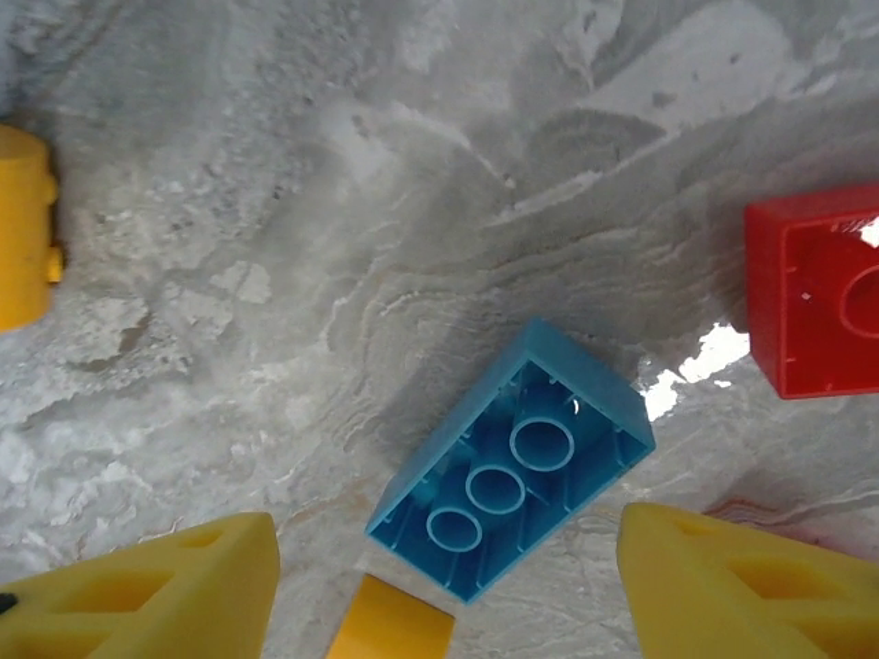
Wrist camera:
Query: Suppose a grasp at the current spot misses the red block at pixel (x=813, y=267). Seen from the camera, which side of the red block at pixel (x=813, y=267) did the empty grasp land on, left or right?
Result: Left
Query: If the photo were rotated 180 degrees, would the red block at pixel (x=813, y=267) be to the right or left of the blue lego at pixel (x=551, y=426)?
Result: Left
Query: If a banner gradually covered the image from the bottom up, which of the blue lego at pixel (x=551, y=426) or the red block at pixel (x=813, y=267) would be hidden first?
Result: The blue lego
